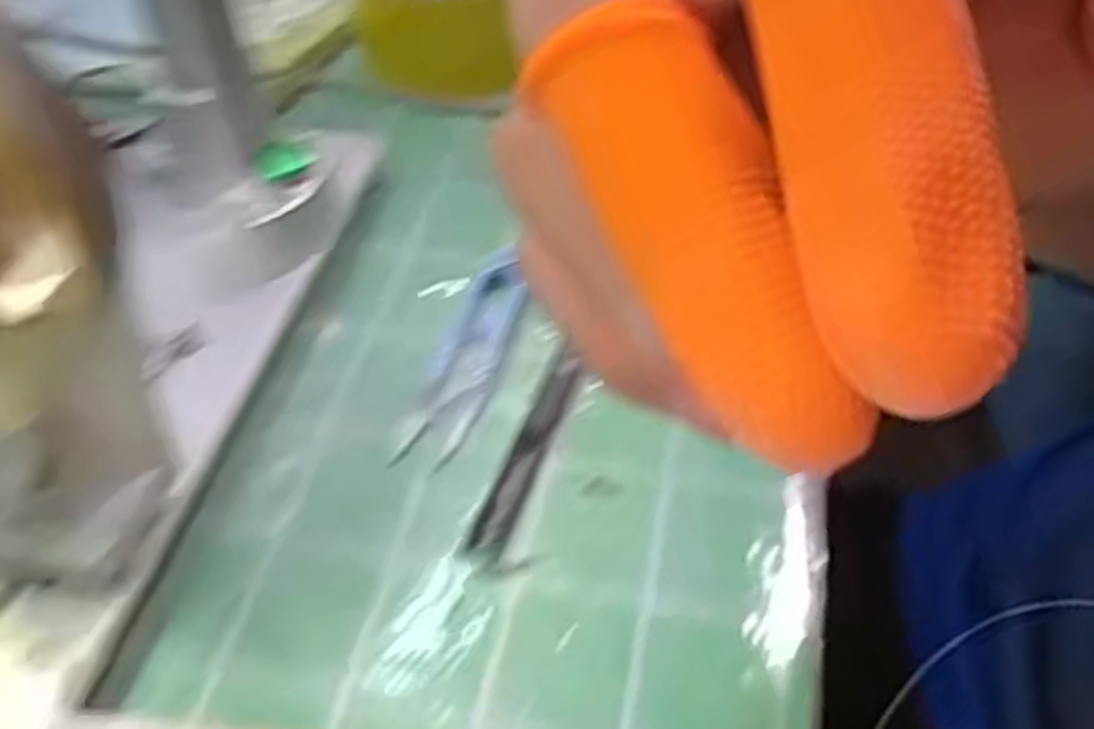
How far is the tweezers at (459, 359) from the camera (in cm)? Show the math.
Edges: (506, 249), (406, 454)
Physical span parallel to the image plane ≈ 8.2 cm
Apparent span = √((506 − 406)² + (454 − 249)²) = 228 px
Focal length ≈ 1100 px
Distance from the camera = focal length × physical span ÷ apparent span = 1100 × 8.2 ÷ 228 = 39.6 cm
